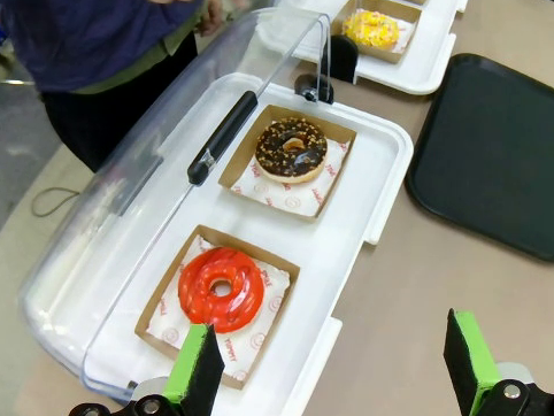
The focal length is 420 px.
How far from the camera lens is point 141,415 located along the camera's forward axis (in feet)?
0.301

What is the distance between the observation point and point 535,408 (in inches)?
3.29

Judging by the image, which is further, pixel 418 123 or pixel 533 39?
pixel 533 39

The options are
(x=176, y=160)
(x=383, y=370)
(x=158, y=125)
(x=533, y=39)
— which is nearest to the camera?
(x=176, y=160)

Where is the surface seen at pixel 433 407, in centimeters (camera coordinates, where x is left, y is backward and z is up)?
(-16.3, -38.3, -21.2)

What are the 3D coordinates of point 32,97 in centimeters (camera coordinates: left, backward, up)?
(137.3, -200.0, 61.0)

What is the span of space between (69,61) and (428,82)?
572 mm

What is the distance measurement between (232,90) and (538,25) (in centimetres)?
74.6

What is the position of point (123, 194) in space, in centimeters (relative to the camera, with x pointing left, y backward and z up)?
(11.9, -31.0, 1.0)

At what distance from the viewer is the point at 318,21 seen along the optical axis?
42.7cm

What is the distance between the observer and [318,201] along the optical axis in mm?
512

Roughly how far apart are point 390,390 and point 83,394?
34.1 cm

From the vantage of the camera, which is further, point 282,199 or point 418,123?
point 418,123

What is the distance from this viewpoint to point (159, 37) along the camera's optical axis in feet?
2.182

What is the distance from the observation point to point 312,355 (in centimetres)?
40.1

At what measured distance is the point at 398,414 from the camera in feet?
1.257

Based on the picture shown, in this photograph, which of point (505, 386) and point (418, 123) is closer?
point (505, 386)

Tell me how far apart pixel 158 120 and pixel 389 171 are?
0.293 m

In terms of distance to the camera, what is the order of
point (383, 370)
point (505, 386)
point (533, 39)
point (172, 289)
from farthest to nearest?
point (533, 39) > point (172, 289) > point (383, 370) > point (505, 386)

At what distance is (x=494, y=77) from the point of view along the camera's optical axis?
62.0cm

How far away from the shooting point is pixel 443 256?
1.541ft

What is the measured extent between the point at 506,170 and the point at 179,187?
0.455m

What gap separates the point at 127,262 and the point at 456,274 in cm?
36.6
